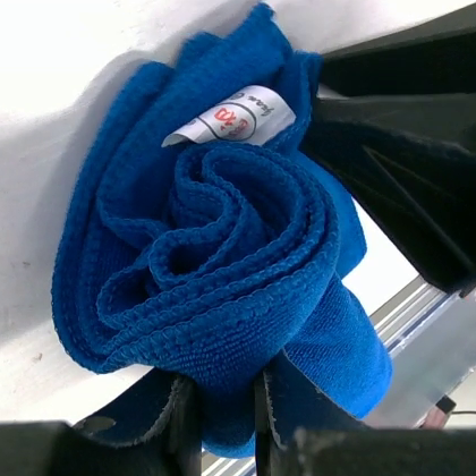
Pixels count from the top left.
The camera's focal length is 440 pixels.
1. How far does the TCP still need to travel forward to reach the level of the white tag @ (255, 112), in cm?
3 centimetres
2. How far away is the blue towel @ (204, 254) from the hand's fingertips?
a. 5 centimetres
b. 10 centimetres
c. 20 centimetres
a.
